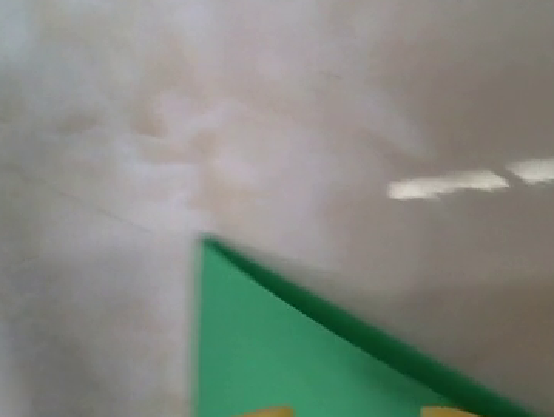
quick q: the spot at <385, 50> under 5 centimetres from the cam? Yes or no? No
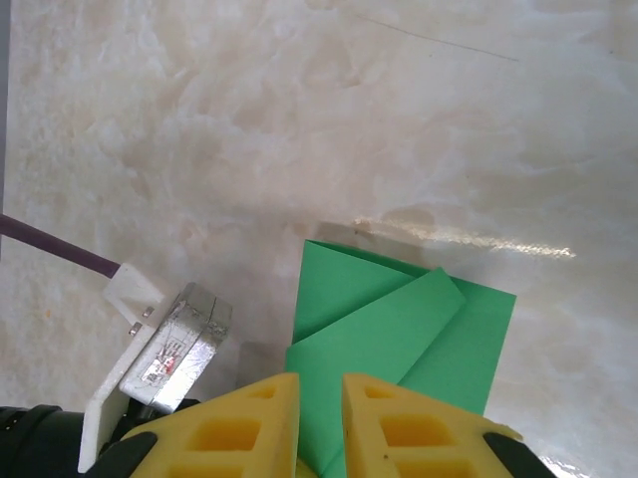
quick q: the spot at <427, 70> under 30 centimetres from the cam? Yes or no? Yes
